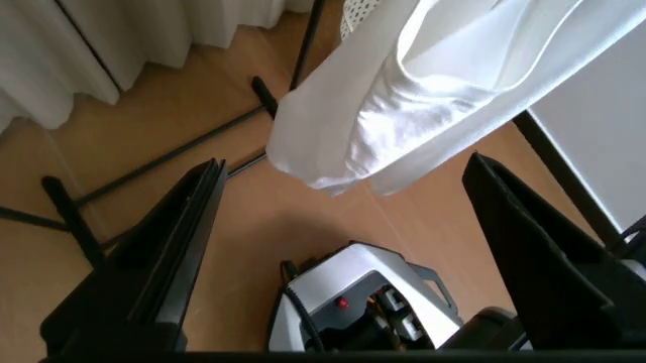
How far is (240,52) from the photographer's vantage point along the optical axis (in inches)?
51.17

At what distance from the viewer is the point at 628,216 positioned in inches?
53.03

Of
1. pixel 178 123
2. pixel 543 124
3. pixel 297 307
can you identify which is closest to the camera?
pixel 297 307

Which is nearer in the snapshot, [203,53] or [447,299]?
[447,299]

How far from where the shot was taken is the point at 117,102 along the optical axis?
114.2 centimetres

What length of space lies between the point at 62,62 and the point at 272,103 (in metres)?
0.631

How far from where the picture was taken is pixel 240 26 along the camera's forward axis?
133.3cm

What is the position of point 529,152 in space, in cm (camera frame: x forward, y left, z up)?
(150.5, -96.8, 13.3)

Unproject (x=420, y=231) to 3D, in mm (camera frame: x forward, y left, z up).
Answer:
(1290, -396, -196)

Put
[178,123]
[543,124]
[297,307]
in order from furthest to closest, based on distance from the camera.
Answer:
[543,124] → [178,123] → [297,307]

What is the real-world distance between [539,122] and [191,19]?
1.477 metres

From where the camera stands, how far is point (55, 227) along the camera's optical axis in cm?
86.6

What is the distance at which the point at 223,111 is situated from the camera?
1.216m

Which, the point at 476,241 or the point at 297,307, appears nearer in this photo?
the point at 297,307

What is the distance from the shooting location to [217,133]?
1178 mm

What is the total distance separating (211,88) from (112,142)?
1.271ft

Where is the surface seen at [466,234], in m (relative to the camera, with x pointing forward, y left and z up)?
(1.326, -0.596, -0.215)

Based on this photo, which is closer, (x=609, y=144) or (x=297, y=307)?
(x=297, y=307)

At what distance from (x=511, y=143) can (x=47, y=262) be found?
5.954 feet

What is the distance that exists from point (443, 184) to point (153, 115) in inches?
45.28

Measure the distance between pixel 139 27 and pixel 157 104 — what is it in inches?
10.75

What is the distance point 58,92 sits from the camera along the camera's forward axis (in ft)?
3.285

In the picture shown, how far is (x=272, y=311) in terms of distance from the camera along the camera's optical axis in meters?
1.051
